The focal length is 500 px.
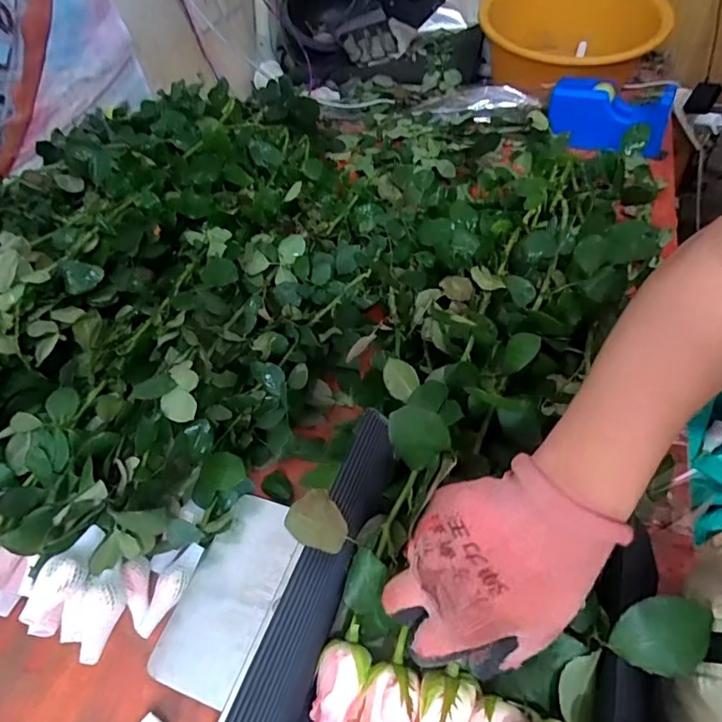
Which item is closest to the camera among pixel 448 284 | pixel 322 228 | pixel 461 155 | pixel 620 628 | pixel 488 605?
pixel 488 605

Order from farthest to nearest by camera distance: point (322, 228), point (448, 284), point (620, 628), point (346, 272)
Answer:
point (322, 228) > point (346, 272) > point (448, 284) > point (620, 628)

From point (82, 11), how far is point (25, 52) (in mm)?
141

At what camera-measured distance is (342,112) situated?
1171 millimetres

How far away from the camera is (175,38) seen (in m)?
1.024

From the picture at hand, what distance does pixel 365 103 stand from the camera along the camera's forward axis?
3.834 feet

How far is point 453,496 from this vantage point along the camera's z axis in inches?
10.83

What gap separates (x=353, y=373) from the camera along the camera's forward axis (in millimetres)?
642

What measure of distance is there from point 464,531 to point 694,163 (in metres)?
1.496

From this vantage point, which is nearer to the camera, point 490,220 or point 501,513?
point 501,513

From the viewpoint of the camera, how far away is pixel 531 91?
1.022m

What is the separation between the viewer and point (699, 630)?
254 mm

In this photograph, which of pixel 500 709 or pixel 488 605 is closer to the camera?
pixel 488 605

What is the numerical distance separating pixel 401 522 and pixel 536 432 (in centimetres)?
11.5

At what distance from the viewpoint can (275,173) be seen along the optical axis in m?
0.789

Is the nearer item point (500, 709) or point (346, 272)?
point (500, 709)

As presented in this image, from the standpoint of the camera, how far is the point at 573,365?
0.465 metres

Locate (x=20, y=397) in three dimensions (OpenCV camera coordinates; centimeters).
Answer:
(-35.8, 3.8, 52.7)

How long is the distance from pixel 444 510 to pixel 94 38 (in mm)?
1010

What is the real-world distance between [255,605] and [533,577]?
30.3 centimetres

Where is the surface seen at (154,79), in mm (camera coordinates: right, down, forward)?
(-406, -555, 988)

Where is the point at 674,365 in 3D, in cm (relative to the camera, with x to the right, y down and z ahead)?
(18.6, 0.2, 29.7)

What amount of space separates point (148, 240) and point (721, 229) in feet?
2.081
